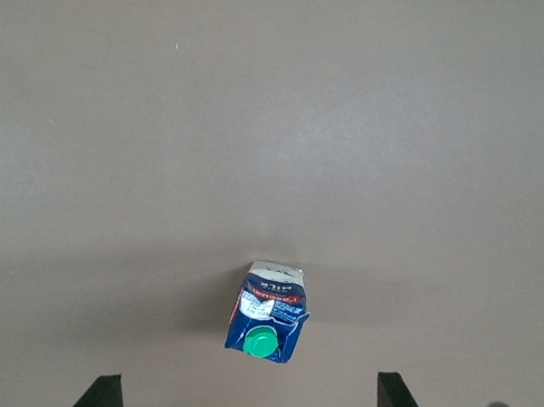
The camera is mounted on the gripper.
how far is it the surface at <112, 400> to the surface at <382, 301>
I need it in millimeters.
534 mm
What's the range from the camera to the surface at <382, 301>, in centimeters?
62.2 cm
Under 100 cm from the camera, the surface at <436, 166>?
Yes
